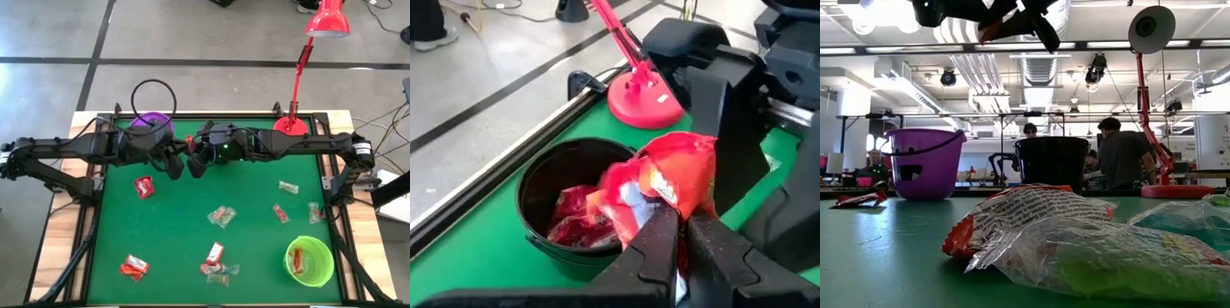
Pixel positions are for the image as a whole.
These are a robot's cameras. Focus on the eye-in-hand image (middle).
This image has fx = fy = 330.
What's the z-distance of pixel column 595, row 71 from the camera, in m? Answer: Roughly 2.154 m from the viewpoint.
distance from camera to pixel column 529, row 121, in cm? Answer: Depth: 181.7 cm.
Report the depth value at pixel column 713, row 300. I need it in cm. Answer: That's 6.8 cm.
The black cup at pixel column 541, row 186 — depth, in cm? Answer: Depth: 39.5 cm.
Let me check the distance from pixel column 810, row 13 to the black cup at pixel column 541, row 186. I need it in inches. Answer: About 13.2 in.
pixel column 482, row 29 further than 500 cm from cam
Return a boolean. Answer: false
